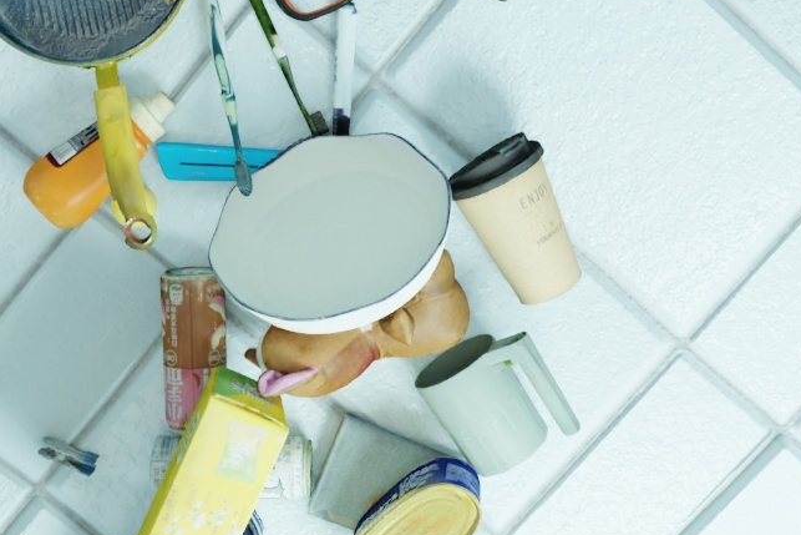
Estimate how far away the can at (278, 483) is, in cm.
105.5
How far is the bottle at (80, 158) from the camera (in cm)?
100.0
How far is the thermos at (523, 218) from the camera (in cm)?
99.7
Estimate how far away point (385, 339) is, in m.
0.92
